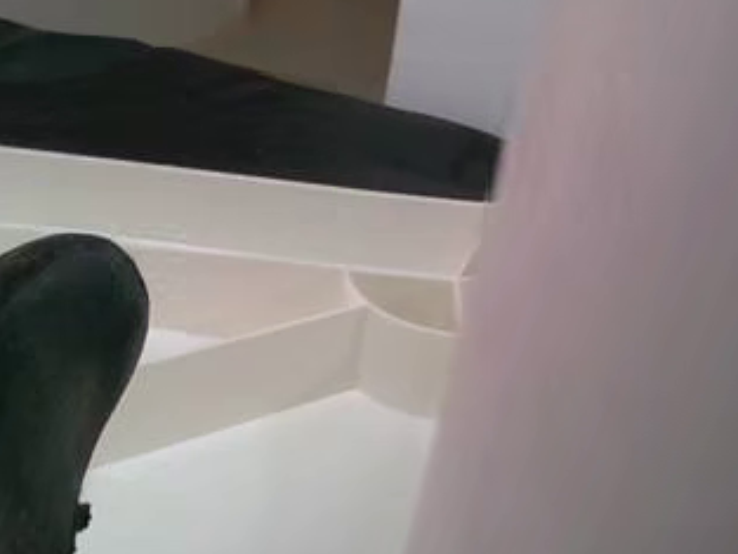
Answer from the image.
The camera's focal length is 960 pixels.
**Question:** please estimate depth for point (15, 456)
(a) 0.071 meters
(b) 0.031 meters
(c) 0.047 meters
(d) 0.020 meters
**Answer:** (a) 0.071 meters

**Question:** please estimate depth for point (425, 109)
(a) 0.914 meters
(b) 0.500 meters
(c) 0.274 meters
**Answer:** (b) 0.500 meters

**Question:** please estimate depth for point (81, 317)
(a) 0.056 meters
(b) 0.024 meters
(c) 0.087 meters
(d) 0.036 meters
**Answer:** (c) 0.087 meters

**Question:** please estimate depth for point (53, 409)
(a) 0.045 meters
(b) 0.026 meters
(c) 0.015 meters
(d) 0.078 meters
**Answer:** (d) 0.078 meters

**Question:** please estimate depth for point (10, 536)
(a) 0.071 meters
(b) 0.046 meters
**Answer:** (a) 0.071 meters

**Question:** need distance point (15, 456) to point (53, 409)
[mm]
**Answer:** 7 millimeters.

